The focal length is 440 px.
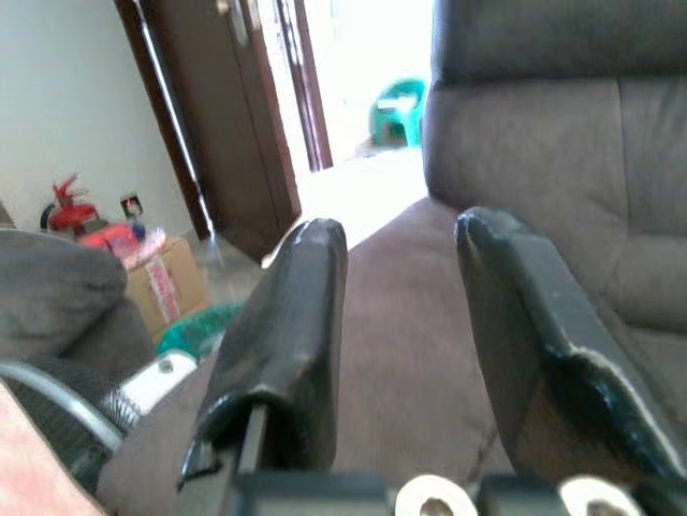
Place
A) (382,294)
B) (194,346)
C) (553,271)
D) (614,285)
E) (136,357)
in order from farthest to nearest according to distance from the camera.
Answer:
(194,346)
(136,357)
(614,285)
(382,294)
(553,271)

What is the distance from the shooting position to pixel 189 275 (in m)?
1.144

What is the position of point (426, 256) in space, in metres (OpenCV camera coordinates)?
(0.111, 0.012, 0.569)

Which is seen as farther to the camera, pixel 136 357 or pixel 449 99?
pixel 136 357

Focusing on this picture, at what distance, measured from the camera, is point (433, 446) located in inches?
14.69

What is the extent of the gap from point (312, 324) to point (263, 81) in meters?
1.217

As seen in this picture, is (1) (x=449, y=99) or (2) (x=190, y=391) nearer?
(2) (x=190, y=391)

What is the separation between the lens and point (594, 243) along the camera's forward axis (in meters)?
0.563

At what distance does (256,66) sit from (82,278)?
0.728m

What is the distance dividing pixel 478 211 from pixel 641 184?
1.847 ft

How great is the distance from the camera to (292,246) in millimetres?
76

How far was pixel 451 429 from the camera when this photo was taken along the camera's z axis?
1.293 feet

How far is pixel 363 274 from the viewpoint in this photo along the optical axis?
528 millimetres

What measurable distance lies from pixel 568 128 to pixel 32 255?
2.941 ft

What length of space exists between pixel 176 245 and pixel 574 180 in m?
0.914

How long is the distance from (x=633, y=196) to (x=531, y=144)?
14.0cm

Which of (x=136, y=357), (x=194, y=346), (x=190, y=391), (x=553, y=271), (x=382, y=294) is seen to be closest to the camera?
(x=553, y=271)

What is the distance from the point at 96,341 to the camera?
2.495ft

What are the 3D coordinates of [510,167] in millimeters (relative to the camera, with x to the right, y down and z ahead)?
(234, -111, 599)

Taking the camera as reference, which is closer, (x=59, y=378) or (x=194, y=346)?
(x=59, y=378)

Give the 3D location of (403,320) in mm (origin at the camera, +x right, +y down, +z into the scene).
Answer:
(64, 78, 456)

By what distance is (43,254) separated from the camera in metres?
0.775

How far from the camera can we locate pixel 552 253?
0.071m
